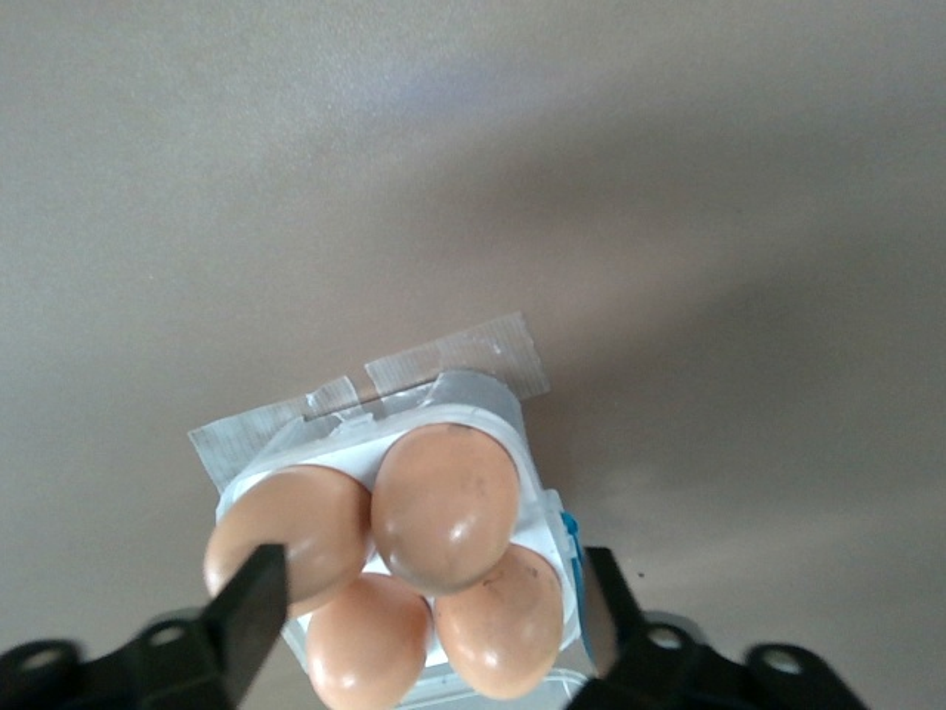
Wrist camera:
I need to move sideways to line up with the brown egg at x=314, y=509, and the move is 3cm to the left.
